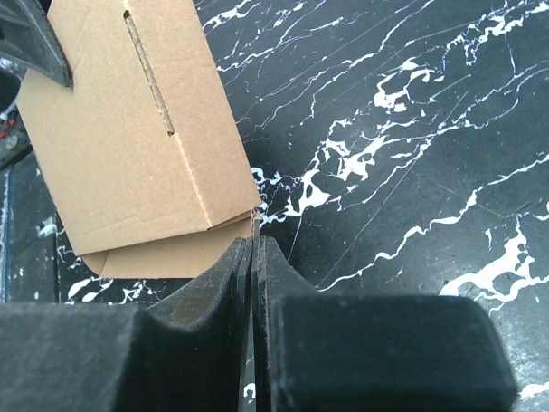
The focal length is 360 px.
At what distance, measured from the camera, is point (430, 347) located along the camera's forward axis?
0.104 feet

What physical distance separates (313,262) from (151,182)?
0.365 feet

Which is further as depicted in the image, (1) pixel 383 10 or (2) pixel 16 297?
(2) pixel 16 297

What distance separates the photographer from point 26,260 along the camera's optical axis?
0.35m

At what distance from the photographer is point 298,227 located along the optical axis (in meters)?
0.24

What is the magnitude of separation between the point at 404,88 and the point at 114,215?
0.20m

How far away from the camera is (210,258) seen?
186 mm

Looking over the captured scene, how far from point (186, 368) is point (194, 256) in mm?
147

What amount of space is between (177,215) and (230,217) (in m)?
0.03

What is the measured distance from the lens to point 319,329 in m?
0.03

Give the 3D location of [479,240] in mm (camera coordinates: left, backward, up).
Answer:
(-110, -190, -18)

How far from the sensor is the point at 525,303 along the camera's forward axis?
172 millimetres

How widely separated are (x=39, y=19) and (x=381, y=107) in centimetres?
20.8

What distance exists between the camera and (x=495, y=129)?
0.678ft

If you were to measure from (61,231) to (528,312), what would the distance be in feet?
1.23

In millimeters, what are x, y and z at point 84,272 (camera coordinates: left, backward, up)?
(166, -308, -58)

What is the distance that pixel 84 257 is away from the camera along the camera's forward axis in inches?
11.38

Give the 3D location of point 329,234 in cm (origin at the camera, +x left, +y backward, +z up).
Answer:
(-3.5, -22.7, -1.8)

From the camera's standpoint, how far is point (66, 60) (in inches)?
7.47

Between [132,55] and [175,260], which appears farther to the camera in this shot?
[175,260]

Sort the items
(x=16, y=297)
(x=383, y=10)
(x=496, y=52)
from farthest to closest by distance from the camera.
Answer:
(x=16, y=297)
(x=383, y=10)
(x=496, y=52)

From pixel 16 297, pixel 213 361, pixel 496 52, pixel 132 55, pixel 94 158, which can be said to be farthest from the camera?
pixel 16 297

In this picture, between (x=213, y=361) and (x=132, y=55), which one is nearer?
(x=213, y=361)
